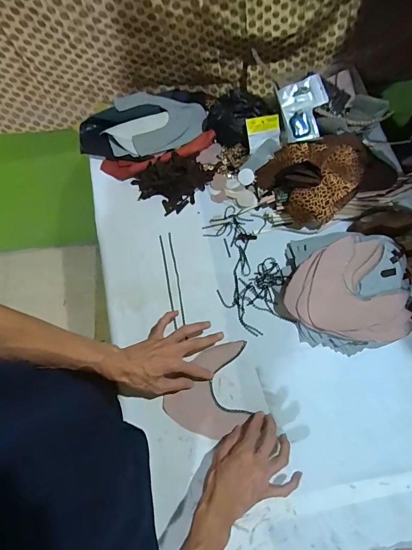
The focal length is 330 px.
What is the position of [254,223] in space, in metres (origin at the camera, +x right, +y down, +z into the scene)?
(0.103, -0.111, 0.714)

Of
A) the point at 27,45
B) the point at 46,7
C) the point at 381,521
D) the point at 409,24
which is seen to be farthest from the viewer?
the point at 409,24

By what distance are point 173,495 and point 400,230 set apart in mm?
649

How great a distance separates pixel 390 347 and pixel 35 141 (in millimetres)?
1082

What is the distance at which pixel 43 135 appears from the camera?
991 millimetres

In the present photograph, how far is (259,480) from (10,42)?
0.94 m

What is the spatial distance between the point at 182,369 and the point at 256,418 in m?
0.15

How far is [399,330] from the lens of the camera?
0.59 m

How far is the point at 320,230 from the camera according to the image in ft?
2.31

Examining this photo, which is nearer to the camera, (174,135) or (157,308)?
(157,308)

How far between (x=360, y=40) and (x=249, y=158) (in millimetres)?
396

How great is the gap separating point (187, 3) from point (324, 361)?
73.2 cm

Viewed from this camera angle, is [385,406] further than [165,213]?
No

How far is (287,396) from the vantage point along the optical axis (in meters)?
0.60

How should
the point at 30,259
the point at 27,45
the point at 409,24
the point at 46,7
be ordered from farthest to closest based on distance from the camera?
the point at 30,259
the point at 409,24
the point at 27,45
the point at 46,7

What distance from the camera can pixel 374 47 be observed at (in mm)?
802

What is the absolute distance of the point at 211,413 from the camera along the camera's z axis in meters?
0.58

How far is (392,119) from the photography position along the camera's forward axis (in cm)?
105.1

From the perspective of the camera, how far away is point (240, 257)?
689 mm

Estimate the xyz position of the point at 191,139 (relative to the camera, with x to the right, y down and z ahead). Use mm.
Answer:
(-33, -318, 784)

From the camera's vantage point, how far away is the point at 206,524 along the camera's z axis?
432mm

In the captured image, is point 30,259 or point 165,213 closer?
point 165,213

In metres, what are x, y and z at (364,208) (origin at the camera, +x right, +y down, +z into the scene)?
(0.328, -0.138, 0.692)
